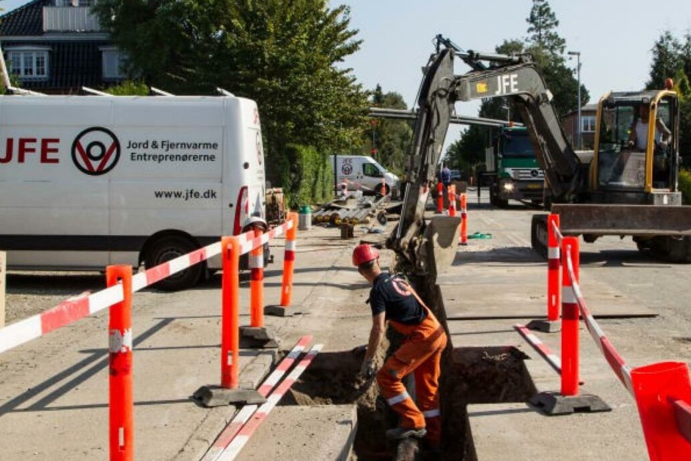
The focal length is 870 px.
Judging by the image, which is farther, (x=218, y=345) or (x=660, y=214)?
(x=660, y=214)

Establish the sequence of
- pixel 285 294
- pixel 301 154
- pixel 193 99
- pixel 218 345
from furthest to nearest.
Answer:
pixel 301 154
pixel 193 99
pixel 285 294
pixel 218 345

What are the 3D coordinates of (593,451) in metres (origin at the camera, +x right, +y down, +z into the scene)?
(1.46, 1.30, 5.14)

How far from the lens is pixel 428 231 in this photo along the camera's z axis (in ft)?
46.2

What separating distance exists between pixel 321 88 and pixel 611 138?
1063 centimetres

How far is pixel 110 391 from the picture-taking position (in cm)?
434

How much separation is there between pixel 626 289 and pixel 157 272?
27.7 ft

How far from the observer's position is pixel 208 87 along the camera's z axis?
24544 mm

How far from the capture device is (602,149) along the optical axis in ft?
53.2

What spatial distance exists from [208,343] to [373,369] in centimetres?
195

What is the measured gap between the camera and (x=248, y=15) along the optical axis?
2476 cm

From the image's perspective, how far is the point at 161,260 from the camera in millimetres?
11653

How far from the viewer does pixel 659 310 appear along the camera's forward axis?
10132mm

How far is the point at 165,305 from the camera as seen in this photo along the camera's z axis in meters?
10.6

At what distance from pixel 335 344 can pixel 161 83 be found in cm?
2664

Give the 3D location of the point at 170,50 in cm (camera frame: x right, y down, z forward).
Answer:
(-673, -694, 3327)

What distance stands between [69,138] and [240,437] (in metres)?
7.25

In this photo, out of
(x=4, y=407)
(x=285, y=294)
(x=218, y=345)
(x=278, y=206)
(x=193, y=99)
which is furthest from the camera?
(x=278, y=206)

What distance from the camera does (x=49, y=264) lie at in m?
11.8

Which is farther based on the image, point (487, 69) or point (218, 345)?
point (487, 69)

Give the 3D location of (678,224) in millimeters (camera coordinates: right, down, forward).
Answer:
(5544, -95, 14537)

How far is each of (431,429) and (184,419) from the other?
2.19 metres

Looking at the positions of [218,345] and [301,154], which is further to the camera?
[301,154]
